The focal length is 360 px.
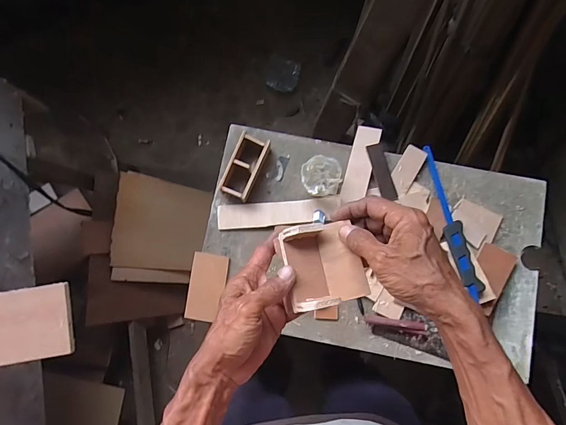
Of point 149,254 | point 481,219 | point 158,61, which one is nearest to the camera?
point 481,219

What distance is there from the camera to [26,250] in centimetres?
63.9

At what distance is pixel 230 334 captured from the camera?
31.4 centimetres

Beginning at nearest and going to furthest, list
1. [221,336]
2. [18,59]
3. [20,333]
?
[221,336], [20,333], [18,59]

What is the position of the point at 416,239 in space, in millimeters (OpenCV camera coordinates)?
(115, 23, 314)

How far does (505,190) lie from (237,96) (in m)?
0.951

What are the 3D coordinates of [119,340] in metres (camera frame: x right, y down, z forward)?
(-0.482, 0.376, 1.072)

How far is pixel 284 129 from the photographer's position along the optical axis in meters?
1.284

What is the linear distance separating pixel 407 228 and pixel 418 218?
0.049 ft

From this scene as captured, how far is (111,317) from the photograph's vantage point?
0.950 m

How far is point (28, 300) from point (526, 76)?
1061 mm

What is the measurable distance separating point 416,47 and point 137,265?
0.955 meters

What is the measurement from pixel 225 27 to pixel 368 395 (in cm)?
121.7

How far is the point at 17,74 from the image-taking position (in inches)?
60.38

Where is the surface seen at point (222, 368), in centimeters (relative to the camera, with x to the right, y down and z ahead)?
(-5.4, 13.7, 32.0)

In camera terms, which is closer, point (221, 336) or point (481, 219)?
point (221, 336)

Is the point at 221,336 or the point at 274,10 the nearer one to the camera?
the point at 221,336

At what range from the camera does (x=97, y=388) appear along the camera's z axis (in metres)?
1.025

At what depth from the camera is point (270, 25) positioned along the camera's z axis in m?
1.293

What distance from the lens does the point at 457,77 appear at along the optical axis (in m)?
0.876

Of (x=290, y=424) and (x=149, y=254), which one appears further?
(x=149, y=254)

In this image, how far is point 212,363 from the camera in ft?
1.044

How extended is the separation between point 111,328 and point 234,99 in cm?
85.1
